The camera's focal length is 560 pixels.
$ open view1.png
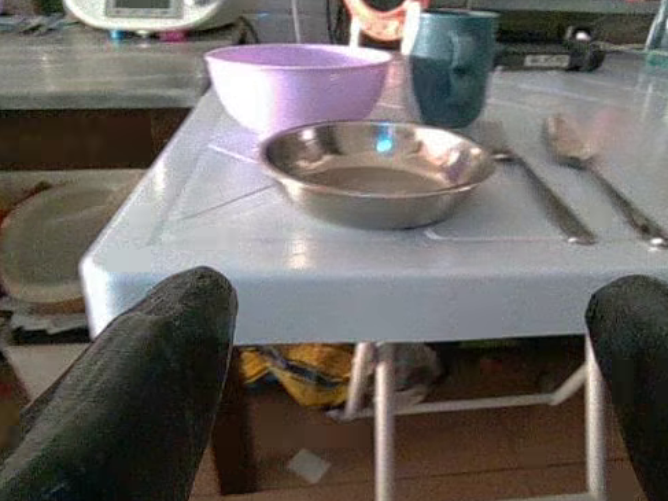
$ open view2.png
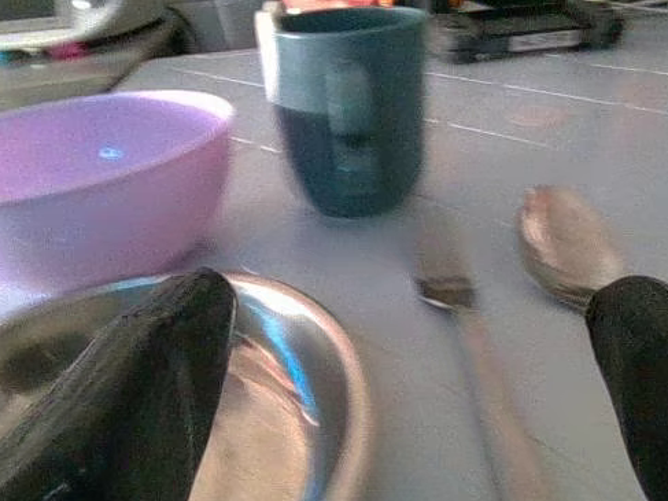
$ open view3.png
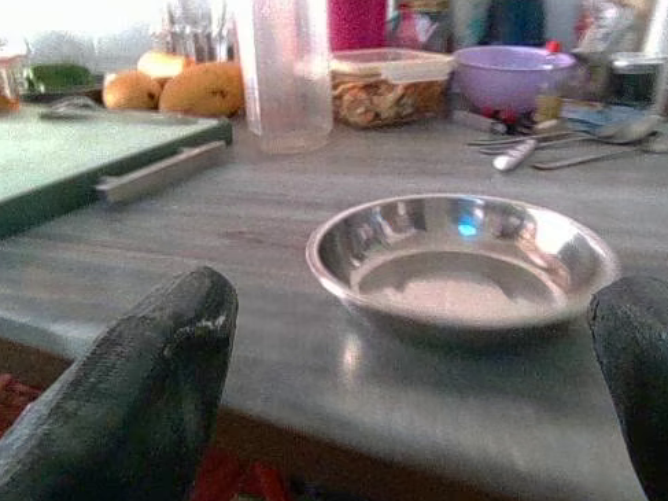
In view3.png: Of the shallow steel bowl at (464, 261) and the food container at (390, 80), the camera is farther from the food container.
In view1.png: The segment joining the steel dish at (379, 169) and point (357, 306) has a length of 14.2 cm.
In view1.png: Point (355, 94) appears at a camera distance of 39.1 cm.
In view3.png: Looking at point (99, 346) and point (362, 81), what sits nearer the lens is point (99, 346).
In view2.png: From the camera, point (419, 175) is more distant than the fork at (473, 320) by 7.2 cm.
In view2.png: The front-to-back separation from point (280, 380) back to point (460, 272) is 5.5 cm.
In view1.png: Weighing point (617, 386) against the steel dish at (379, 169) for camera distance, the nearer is point (617, 386).
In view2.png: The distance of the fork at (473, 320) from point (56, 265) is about 15.6 cm.
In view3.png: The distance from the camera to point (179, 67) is 66.2 cm.
